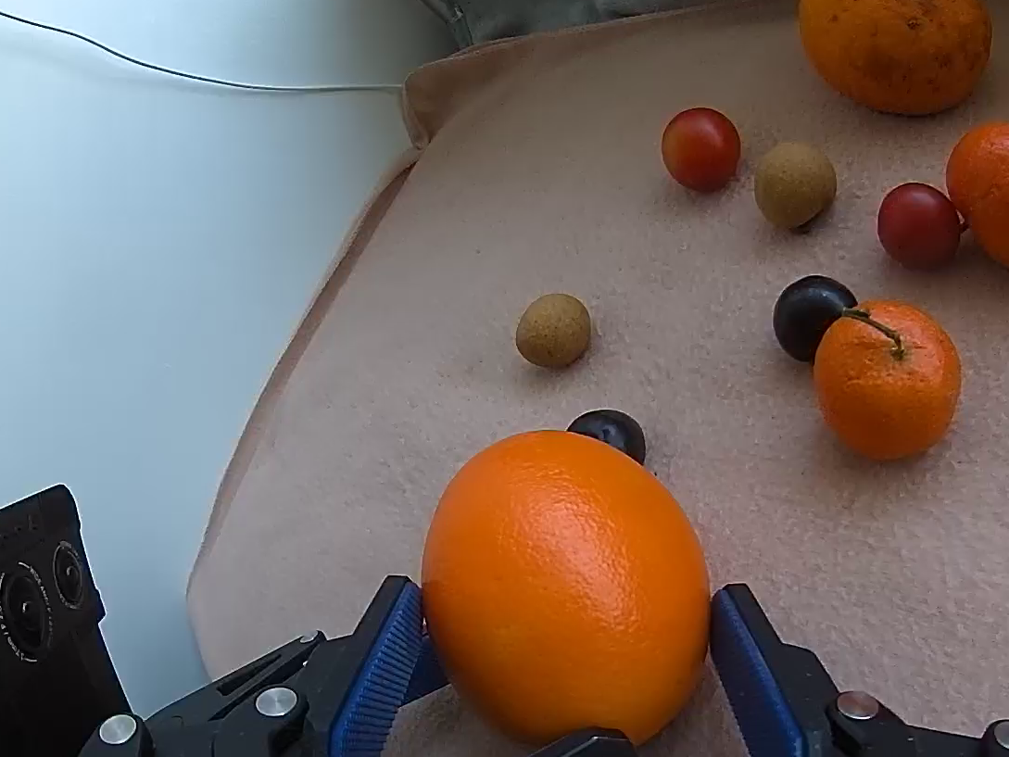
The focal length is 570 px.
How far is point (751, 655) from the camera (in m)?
0.09
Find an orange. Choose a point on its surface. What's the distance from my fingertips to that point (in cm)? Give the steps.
Where the fingertips would meet: pixel (566, 602), depth ≈ 12.9 cm
Orange: pixel (564, 569), depth ≈ 9.9 cm
Forward = object depth - fingertip depth = 9.9 - 12.9 = -3.0 cm
Right of the fingertips ≈ -0.1 cm
Down from the fingertips ≈ -1.5 cm
Distance = √(forward² + right² + down²) = √((-3.0)² + (-0.1)² + (-1.5)²) = 3.4 cm
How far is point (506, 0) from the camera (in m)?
0.30
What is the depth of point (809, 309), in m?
0.13
